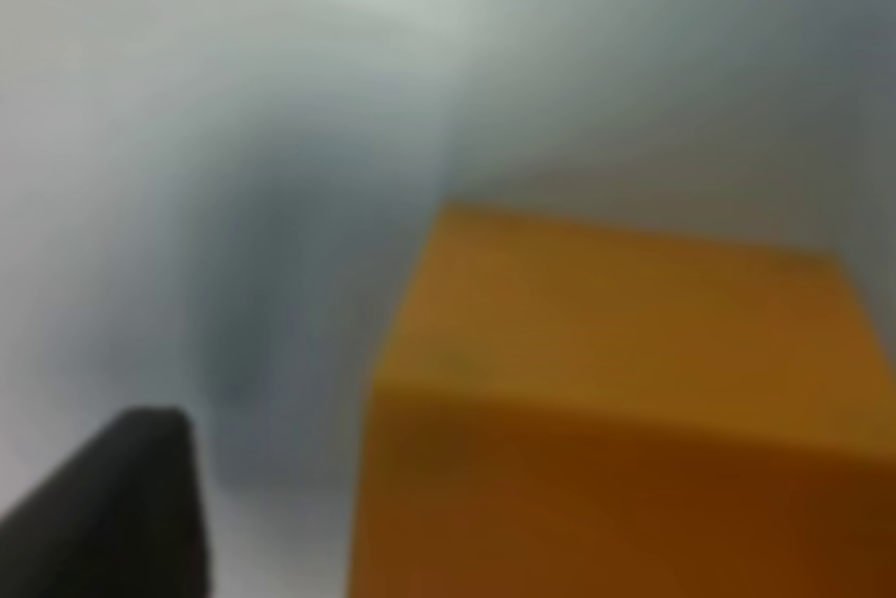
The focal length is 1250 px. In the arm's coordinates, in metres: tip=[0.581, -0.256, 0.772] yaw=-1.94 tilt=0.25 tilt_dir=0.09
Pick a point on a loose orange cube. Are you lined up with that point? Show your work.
Loose orange cube: at (639, 438)
Where the gripper would land: (534, 454)
Error right in the image ≈ 0.009 m
Error up in the image ≈ 0.013 m
Image right, in the arm's axes = (cos(yaw), sin(yaw)) = (cos(-1.94), sin(-1.94)) = (-0.361, -0.933)
Image up, in the arm's axes = (-sin(yaw), cos(yaw)) = (0.933, -0.361)
Move = error right · image right + error up · image up = 0.009 · (-0.361, -0.933) + 0.013 · (0.933, -0.361) = (0.009, -0.013) m
New position = tip + move = (0.581, -0.256) + (0.009, -0.013) = (0.590, -0.269) m
Length of the move = √(0.009² + (-0.013)²) = 0.016 m
Lined up (within 0.02 m)? 0.016 < 0.02, so yes
